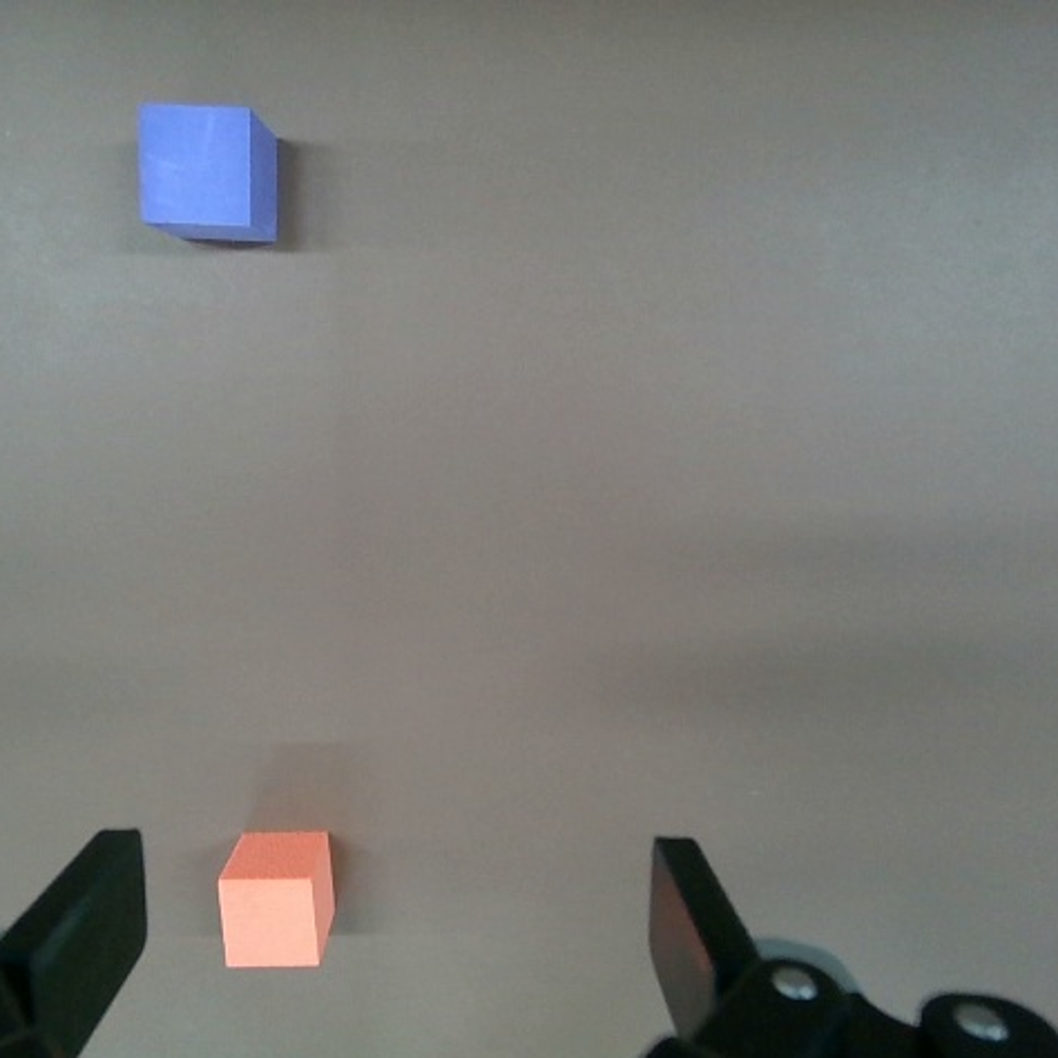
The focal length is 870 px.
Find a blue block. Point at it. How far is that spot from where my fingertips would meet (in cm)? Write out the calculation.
Where the fingertips would meet: at (406, 853), depth ~ 16.4 cm
Blue block: at (206, 155), depth ~ 45.5 cm
Forward = object depth - fingertip depth = 45.5 - 16.4 = 29.1 cm
Right of the fingertips ~ -12.5 cm
Down from the fingertips ~ -26.3 cm
Distance = sqrt(forward**2 + right**2 + down**2) = sqrt(29.1**2 + (-12.5)**2 + (-26.3)**2) = 41.2 cm
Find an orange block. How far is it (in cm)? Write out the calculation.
Location: (275, 880)
Edges: (274, 832), (277, 964)
Apparent span = sqrt((277 - 274)**2 + (964 - 832)**2) = 132 px
True span ~ 8.2 cm
Distance = focal length * true span / apparent span = 870 * 8.2 / 132 = 54.0 cm
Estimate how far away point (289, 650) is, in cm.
57.2
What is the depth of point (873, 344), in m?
0.53
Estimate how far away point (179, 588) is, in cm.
56.4
